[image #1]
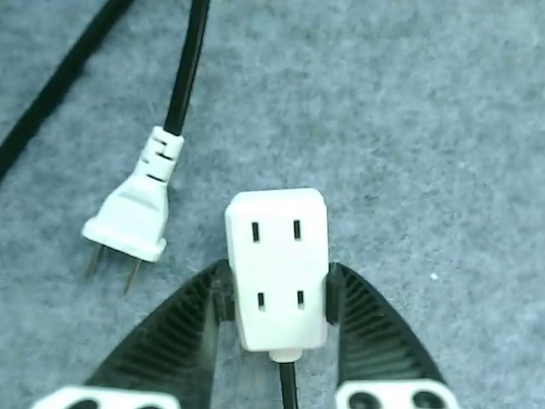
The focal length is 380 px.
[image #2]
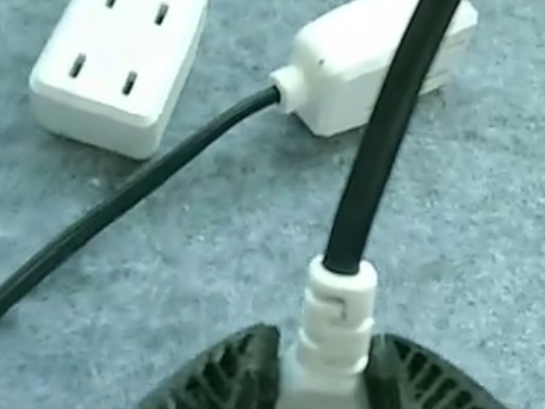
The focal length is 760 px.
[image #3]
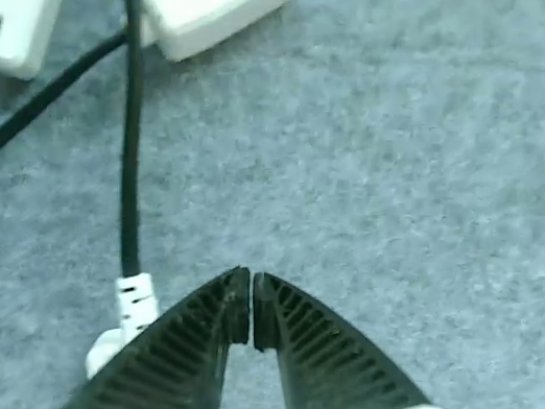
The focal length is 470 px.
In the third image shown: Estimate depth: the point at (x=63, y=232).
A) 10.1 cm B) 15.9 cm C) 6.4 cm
B
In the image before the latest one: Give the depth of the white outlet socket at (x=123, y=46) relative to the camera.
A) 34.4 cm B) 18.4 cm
B
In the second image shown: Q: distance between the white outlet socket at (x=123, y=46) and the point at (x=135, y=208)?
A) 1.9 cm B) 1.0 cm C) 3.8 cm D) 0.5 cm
C
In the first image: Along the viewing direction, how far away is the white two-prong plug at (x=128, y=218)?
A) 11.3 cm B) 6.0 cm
A
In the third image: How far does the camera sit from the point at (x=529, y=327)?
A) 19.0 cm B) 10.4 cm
A
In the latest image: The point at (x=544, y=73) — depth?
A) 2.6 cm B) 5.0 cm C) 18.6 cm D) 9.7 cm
C
